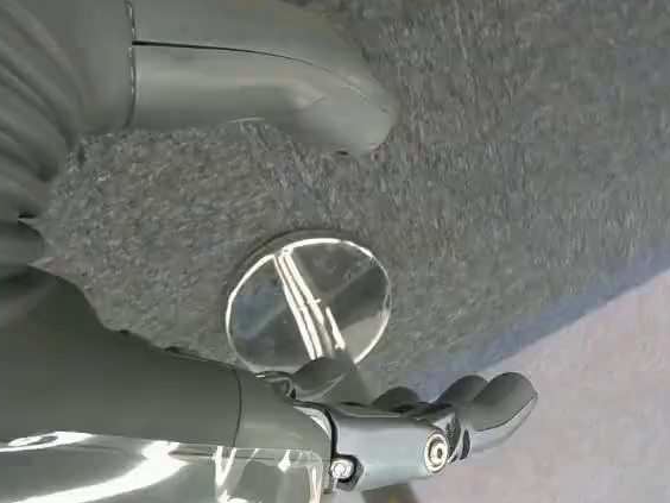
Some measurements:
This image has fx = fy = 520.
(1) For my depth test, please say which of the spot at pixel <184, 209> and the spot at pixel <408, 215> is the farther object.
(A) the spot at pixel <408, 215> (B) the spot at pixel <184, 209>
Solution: A
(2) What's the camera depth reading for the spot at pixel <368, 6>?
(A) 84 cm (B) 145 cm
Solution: A
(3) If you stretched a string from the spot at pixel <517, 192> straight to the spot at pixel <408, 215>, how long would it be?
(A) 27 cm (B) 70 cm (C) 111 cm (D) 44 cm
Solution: A
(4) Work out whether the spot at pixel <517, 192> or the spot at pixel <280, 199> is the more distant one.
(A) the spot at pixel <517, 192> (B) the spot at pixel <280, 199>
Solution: A
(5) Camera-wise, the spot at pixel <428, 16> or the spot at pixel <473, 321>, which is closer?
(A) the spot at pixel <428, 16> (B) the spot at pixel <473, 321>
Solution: A
